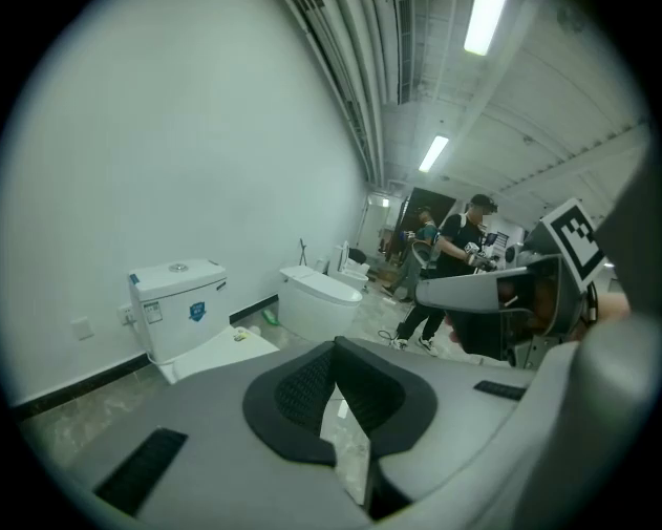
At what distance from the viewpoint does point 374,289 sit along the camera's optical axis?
10.013ft

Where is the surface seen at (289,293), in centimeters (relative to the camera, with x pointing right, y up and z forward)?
(-32.8, -22.2, 120.9)

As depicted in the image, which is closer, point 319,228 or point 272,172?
point 272,172

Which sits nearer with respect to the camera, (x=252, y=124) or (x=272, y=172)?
(x=252, y=124)

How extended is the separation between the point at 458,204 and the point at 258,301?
17.376 ft

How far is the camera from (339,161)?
2.100 m

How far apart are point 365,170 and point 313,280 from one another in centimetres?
350.7

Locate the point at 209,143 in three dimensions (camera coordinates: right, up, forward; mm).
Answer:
(-631, 628, 578)

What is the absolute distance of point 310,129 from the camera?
50.05 inches

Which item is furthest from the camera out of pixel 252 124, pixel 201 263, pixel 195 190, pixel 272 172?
pixel 272 172

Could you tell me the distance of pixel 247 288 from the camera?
1218mm

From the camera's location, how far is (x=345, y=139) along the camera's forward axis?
6.740ft

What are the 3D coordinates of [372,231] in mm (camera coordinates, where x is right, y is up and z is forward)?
(1313, 1054, 4812)

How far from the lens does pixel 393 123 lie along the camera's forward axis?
1944 mm

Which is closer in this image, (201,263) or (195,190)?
(201,263)

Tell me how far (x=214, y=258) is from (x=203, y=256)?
84 mm

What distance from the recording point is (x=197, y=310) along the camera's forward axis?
44.1 cm

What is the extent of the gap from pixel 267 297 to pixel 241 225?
2.605 ft

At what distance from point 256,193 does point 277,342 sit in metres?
1.123

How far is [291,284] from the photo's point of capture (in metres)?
1.188

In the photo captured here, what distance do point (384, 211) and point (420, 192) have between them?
1.206m

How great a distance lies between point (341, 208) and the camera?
2799 mm

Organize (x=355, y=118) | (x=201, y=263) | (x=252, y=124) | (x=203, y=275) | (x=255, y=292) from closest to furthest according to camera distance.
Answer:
(x=203, y=275)
(x=201, y=263)
(x=252, y=124)
(x=255, y=292)
(x=355, y=118)
